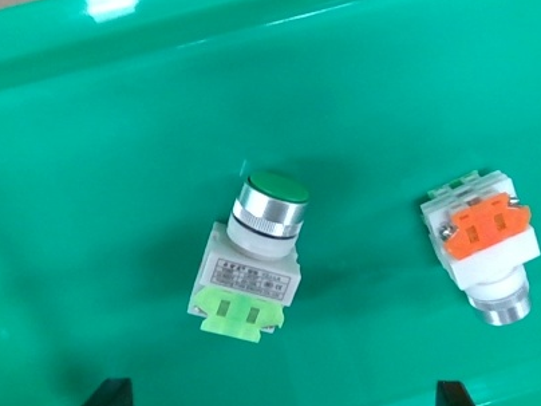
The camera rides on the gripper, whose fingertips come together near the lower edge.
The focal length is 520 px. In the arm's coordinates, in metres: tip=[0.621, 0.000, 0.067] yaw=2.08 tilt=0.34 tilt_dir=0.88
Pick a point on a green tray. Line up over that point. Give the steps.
Green tray: pixel (538, 30)
Spot straight below the gripper: (278, 312)
Offset right in the image ~ 0.112 m
Offset up in the image ~ 0.100 m
Image right, in the arm's axes = (cos(yaw), sin(yaw)) = (cos(2.08), sin(2.08)) = (-0.487, 0.873)
Image up, in the arm's axes = (-sin(yaw), cos(yaw)) = (-0.873, -0.487)
Move = offset right * image right + offset up * image up = 0.112 * (-0.487, 0.873) + 0.100 * (-0.873, -0.487) = (-0.142, 0.049) m
Target = tip + move = (0.621, 0.000) + (-0.142, 0.049) = (0.479, 0.049) m
Length of the move = sqrt((-0.142)**2 + 0.049**2) = 0.150 m
Lined up before moving (within 0.02 m)? 0.150 >= 0.02, so no
